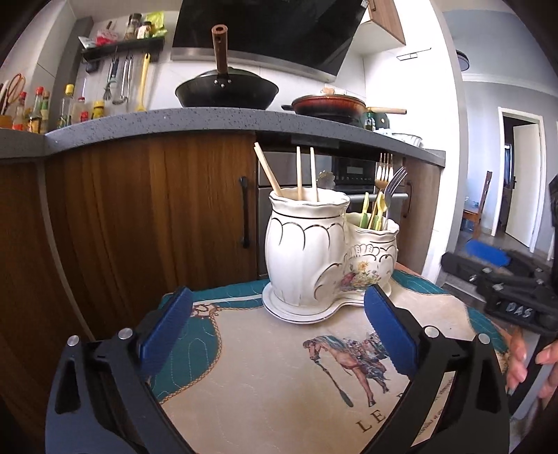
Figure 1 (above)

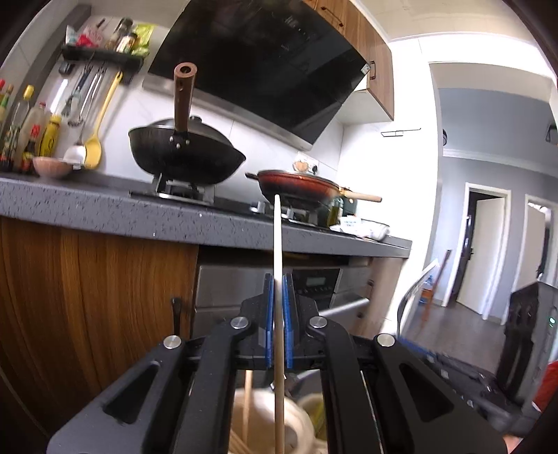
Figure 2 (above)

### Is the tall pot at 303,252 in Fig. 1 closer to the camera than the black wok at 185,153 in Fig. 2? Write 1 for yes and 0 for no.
1

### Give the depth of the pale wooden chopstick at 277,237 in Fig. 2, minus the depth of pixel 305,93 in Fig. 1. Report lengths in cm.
-85.6 centimetres

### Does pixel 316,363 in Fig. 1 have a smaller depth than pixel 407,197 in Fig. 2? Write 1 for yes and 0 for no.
1

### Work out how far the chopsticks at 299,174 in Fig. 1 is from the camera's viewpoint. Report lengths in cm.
25.5 centimetres

